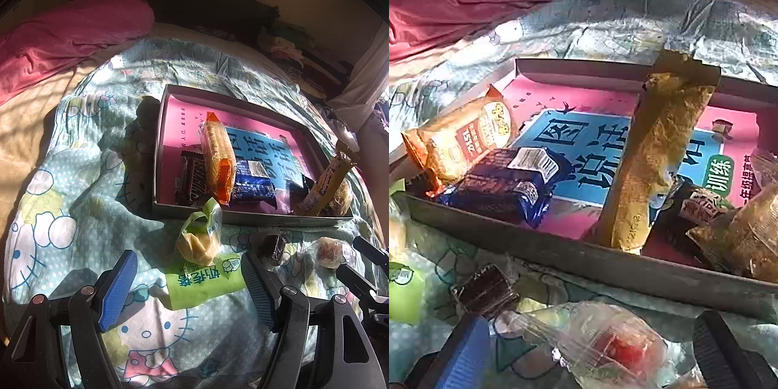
### need distance the dark foil chocolate at 484,285 to the spot at pixel 772,320
a) 70 mm
b) 32 mm
c) 151 mm
d) 15 mm
c

### Is the half-filled grey cardboard tray at 616,265 less than 250 mm away from where the picture was taken?
a) No
b) Yes
b

### Find how much deeper the dark foil chocolate at 484,285 is than the spot at pixel 775,213 in this image.
a) 17 mm
b) 35 mm
b

### what depth is the spot at pixel 707,296 at
a) 167 mm
b) 474 mm
c) 799 mm
d) 282 mm
a

### What distance is the spot at pixel 648,252 from the camera at?
a) 205 mm
b) 104 mm
c) 27 mm
d) 53 mm
a

### Find the distance between the spot at pixel 647,364 and the camera.
a) 126 mm
b) 648 mm
c) 217 mm
d) 375 mm
a

### Measured from the camera, is the spot at pixel 772,320 farther than the spot at pixel 588,46?
a) No
b) Yes
a

